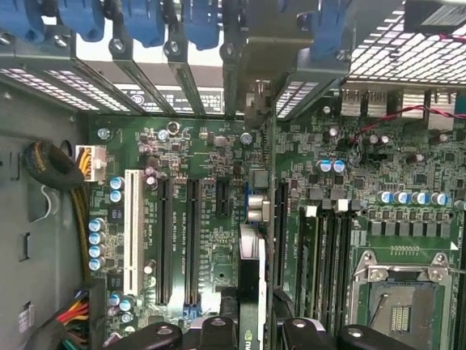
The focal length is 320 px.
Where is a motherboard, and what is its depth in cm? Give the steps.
Position in the image: (372, 204)
Edge pixels: (91, 220), (462, 241)
Span in the image = √((462 - 91)² + (241 - 220)²) = 372 px
Real span ≈ 27.3 cm
Depth = focal length · real span / span in the image = 320 · 27.3 / 372 = 23.5 cm
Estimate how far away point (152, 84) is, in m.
0.15
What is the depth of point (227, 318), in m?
0.11
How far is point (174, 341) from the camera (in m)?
0.09
